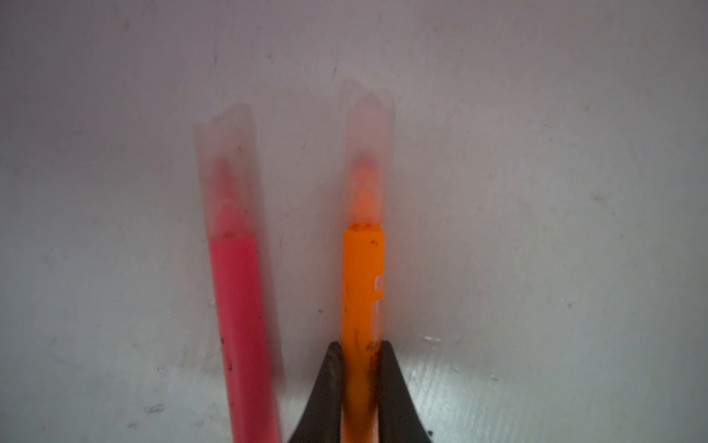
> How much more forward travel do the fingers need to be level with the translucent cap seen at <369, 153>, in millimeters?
30 mm
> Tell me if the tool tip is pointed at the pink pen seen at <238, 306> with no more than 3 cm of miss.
No
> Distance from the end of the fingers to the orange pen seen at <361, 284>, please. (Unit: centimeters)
3.3 cm
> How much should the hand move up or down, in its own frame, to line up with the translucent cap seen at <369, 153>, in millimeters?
Up: 66 mm
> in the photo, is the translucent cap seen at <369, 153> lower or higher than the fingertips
Higher
